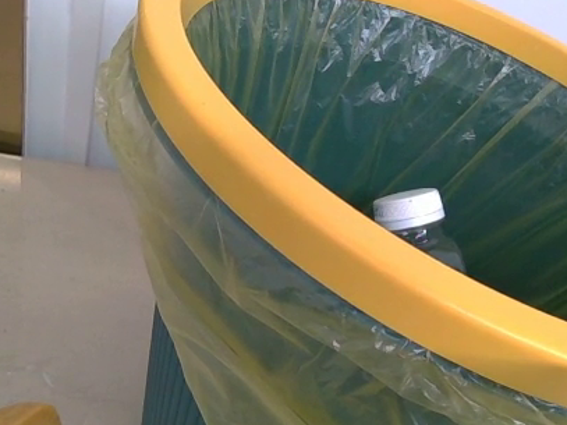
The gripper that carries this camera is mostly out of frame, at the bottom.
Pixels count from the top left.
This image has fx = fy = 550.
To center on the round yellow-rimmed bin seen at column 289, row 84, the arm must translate left.
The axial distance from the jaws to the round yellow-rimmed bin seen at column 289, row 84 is 239 mm.
